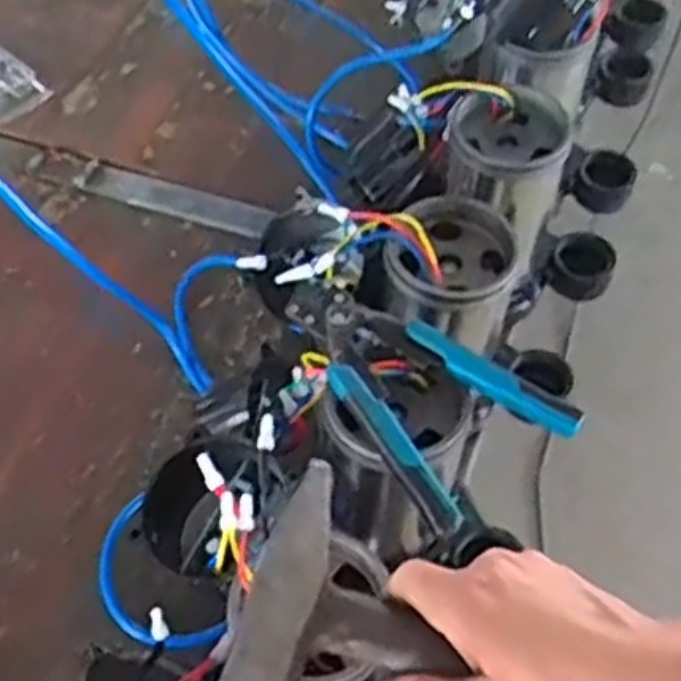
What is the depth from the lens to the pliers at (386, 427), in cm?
58.3
